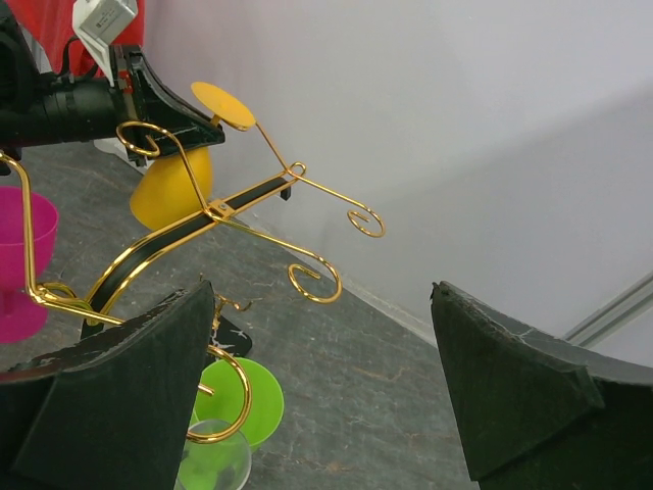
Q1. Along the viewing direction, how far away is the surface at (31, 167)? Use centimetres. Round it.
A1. Somewhere near 65 cm.

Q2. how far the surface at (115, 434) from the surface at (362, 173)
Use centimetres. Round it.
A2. About 63 cm.

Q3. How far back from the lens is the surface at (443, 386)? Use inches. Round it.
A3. Maybe 28 in.

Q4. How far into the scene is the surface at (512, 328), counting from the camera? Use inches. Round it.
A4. It's 4 in away.

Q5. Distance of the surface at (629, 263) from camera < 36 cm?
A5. No.

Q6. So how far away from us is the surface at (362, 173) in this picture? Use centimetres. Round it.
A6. Somewhere near 68 cm.

